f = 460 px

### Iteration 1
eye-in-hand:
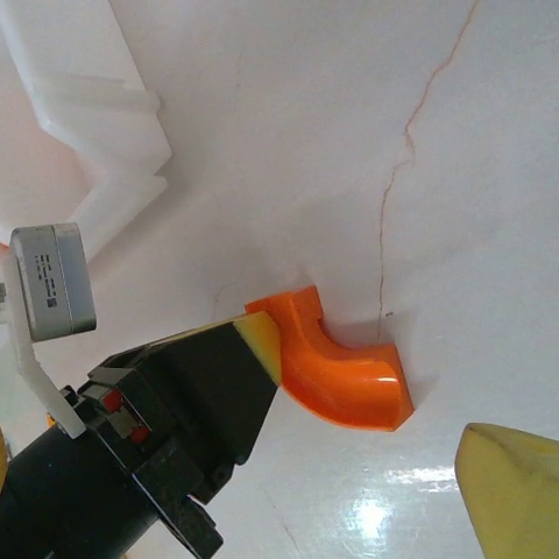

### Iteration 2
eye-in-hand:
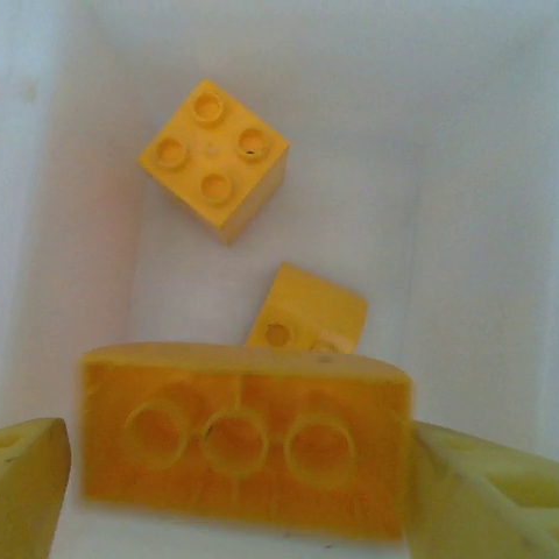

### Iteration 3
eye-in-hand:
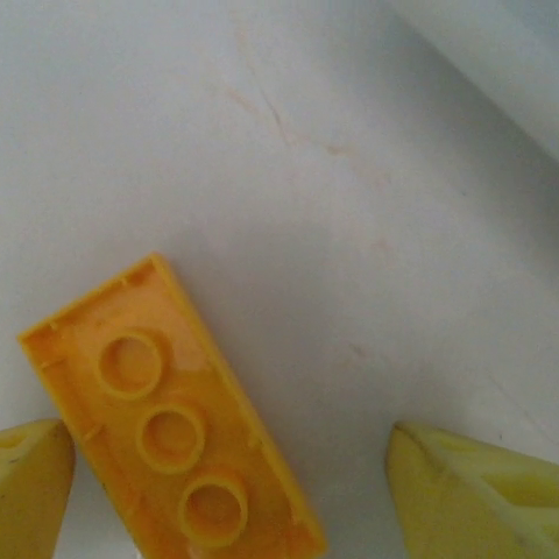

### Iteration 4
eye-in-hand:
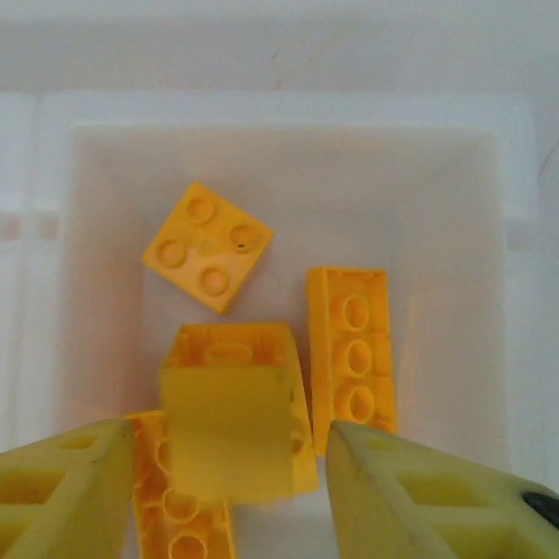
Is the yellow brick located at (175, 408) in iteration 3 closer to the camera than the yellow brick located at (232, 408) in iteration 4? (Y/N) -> Y.
